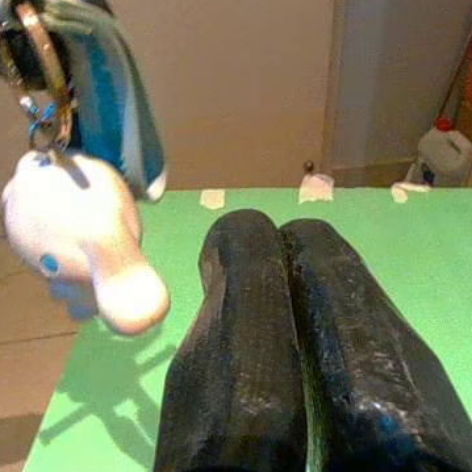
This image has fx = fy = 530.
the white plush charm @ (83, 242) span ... 4.2cm.
